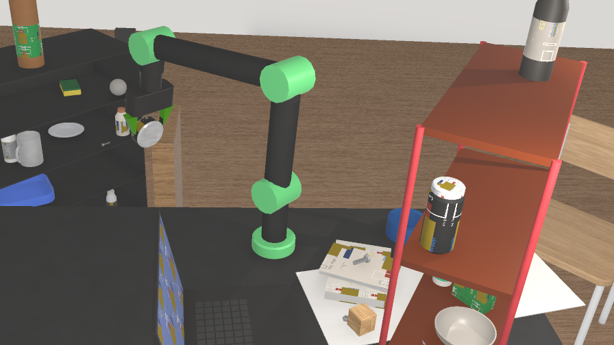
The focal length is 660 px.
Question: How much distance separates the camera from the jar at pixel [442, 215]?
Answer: approx. 1.14 m

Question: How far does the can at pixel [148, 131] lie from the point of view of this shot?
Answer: approx. 1.79 m

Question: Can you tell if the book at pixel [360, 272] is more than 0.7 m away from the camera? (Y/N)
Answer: Y

